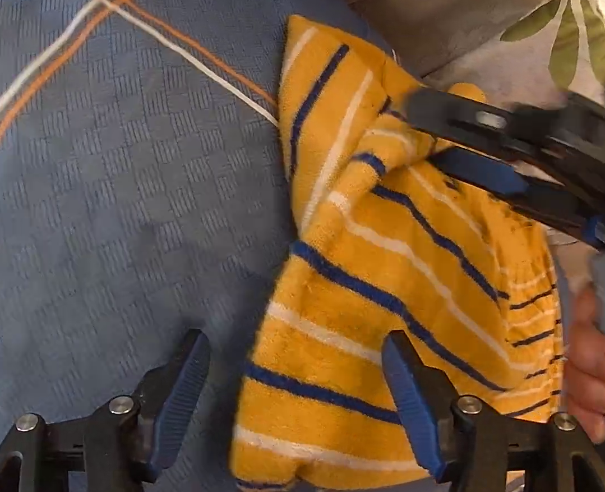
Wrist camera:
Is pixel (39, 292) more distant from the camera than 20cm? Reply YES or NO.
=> NO
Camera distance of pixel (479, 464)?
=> approximately 5cm
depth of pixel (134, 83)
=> approximately 11cm
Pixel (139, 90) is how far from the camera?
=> approximately 11cm
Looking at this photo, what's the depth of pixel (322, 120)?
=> approximately 14cm
